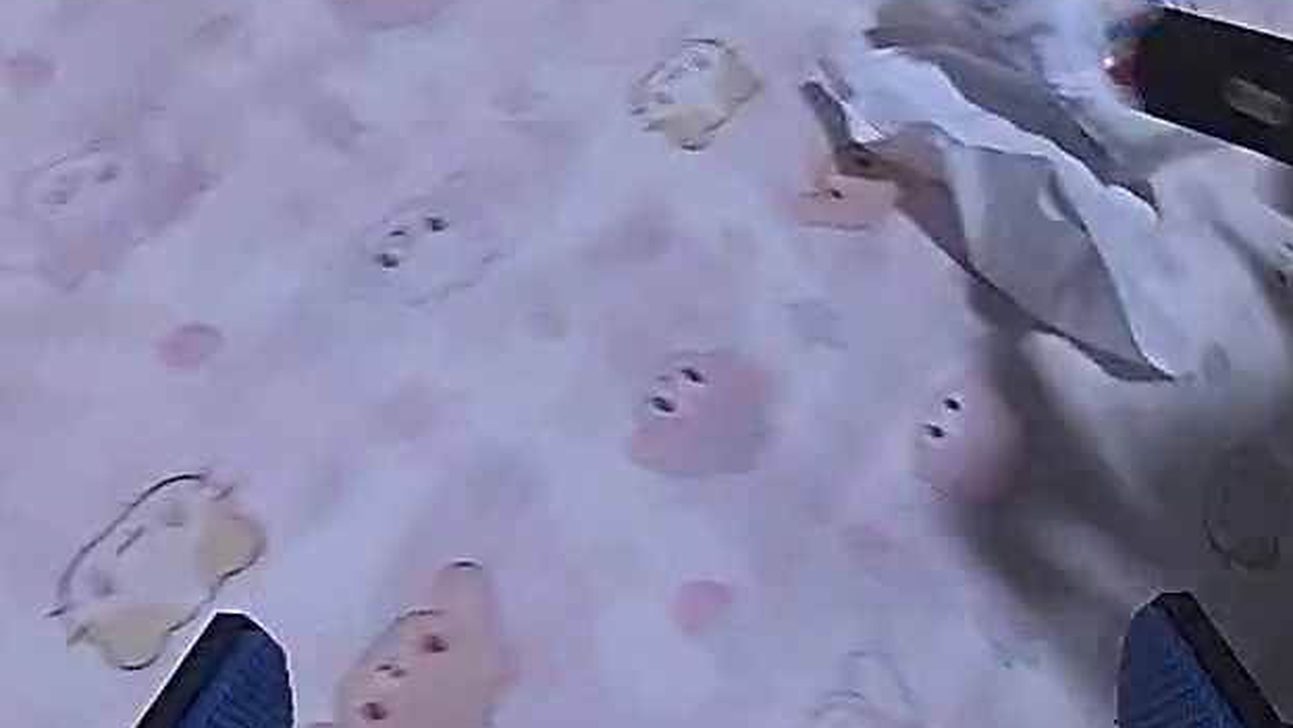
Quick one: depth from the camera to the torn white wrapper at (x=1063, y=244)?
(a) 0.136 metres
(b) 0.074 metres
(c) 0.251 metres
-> (c)
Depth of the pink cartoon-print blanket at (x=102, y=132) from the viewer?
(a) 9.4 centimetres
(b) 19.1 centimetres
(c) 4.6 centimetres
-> (b)
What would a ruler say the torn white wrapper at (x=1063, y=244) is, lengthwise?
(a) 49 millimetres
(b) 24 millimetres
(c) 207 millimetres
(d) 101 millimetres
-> (d)
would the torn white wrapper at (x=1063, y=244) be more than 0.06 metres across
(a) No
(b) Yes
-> (a)
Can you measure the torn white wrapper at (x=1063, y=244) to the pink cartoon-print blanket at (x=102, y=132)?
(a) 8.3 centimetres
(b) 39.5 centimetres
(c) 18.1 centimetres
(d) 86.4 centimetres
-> (c)
